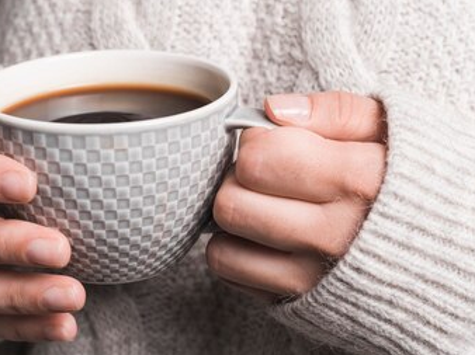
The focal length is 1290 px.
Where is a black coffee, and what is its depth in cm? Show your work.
Location: (107, 104)
Endpoints: (4, 110), (210, 100)
Span in the image = sqrt((210 - 4)^2 + (110 - 100)^2) = 206 px
True span ≈ 8.4 cm
Distance from the camera = focal length * true span / span in the image = 1290 * 8.4 / 206 = 52.6 cm
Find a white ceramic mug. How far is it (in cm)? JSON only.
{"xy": [122, 160], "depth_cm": 46.4}
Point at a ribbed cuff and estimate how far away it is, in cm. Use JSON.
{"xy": [426, 243], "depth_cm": 50.8}
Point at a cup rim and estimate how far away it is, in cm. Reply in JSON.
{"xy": [118, 125], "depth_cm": 45.8}
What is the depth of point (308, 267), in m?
0.524
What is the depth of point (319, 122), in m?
0.517
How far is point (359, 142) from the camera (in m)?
0.523
